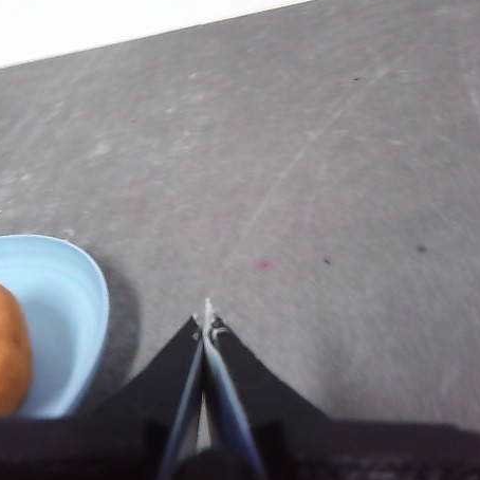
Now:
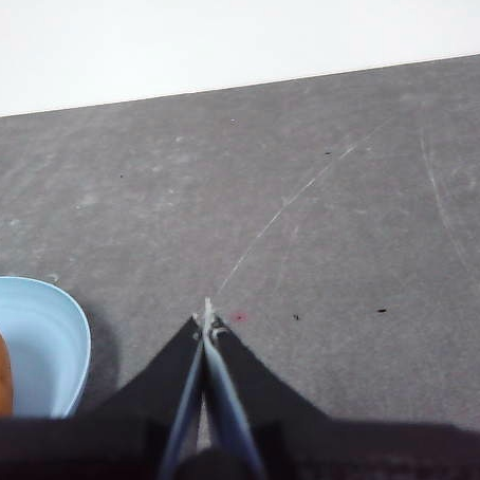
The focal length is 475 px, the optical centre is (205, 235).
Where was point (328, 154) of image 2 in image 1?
[357, 81]
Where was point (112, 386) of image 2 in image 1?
[133, 343]
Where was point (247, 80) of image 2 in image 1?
[264, 5]
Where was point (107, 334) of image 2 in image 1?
[126, 289]
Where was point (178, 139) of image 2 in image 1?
[192, 75]
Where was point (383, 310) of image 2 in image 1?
[423, 248]
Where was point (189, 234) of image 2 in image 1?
[208, 178]
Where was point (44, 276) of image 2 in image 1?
[60, 232]
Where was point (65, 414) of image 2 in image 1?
[86, 375]
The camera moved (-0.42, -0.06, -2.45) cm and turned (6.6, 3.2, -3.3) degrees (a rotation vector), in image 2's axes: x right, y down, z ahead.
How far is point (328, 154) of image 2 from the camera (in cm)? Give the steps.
Same point in image 1: (357, 81)
Lens distortion: small
With the camera's turn undone = (357, 81) rotated by (-6.6, -3.2, 3.3) degrees = (331, 149)
Parallax in y = 149 - 154 = -5 px, too small to triangulate
Depth by eye ≈ 49.3 cm
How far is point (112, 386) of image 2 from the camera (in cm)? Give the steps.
Same point in image 1: (133, 343)
Lens distortion: small
With the camera's turn undone = (133, 343) rotated by (-6.6, -3.2, 3.3) degrees = (95, 398)
Parallax in x = 95 - 112 = -17 px
Pixels from centre = 95 - 205 = -110 px
Depth = (focal length * move right - pixels from centre * move ahead) / parallax = (475 * (-0.42) - (-110) * (-2.45)) / (-17) = (-199.5 - 269.5) / (-17) = -469 / (-17) = 27.6 cm
